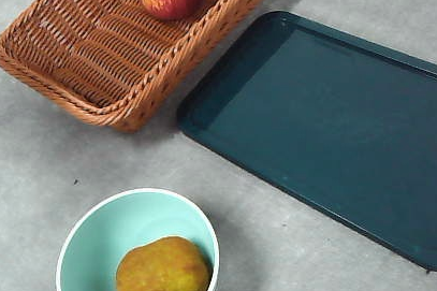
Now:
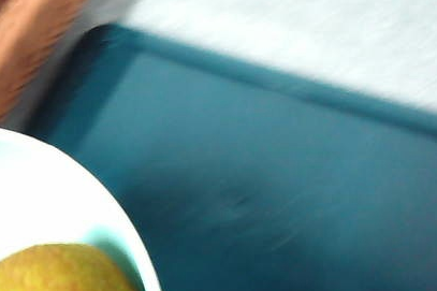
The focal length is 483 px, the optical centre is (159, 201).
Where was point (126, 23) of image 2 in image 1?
[288, 13]
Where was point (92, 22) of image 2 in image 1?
[267, 10]
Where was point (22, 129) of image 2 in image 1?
[212, 66]
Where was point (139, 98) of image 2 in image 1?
[290, 55]
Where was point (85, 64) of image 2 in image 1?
[258, 34]
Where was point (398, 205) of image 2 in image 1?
out of view
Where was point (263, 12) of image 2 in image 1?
[381, 15]
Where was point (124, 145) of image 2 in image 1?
[276, 80]
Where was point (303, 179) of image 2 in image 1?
[387, 109]
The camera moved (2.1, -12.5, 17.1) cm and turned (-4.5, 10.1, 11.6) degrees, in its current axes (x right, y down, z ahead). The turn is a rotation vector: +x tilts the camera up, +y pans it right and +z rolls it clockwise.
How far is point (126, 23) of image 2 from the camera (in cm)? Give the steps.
Same point in image 1: (288, 13)
Lens distortion: small
Corrected for the turn = (288, 13) rotated by (4.5, -10.1, -11.6) degrees = (159, -41)
Shift in y = -41 - 23 = -64 px
Pixels from centre = -41 - 201 = -242 px
Depth = (focal length * move down - pixels from centre * move ahead) / shift = (483 * (-12.5) - (-242) * 17.1) / (-64) = (-6037.5 - (-4138.2)) / (-64) = -1899.3 / (-64) = 29.7 cm
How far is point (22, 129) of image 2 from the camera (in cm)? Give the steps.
Same point in image 1: (212, 66)
Lens distortion: small
Corrected for the turn = (212, 66) rotated by (4.5, -10.1, -11.6) degrees = (94, 25)
Shift in y = 25 - 129 = -104 px
Pixels from centre = 25 - 201 = -176 px
Depth = (focal length * move down - pixels from centre * move ahead) / shift = (483 * (-12.5) - (-176) * 17.1) / (-104) = (-6037.5 - (-3009.6)) / (-104) = -3027.9 / (-104) = 29.1 cm
